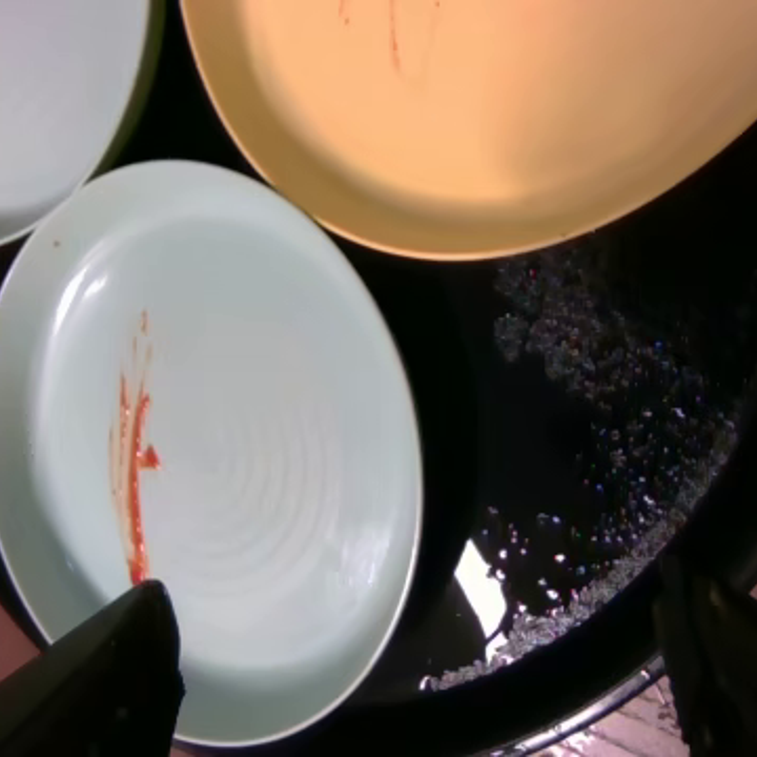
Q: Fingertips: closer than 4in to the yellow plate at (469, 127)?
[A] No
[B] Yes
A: [A] No
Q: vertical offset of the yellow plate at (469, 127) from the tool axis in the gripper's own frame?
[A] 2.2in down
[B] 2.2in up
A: [B] 2.2in up
